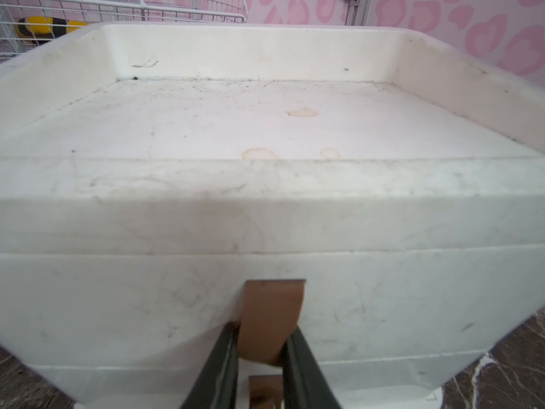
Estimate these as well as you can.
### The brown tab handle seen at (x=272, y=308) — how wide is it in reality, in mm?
19 mm.

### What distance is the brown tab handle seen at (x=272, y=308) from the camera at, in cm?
7.4 cm.

